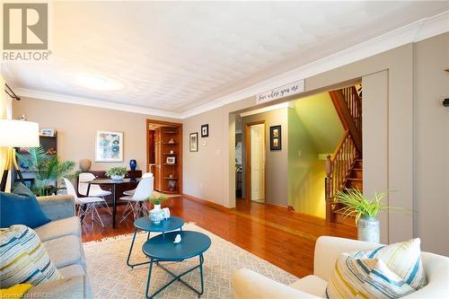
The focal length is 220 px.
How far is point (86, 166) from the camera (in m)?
4.90
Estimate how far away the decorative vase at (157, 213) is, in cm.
225.8
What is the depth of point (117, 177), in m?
4.09
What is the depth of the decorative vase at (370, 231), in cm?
135.8
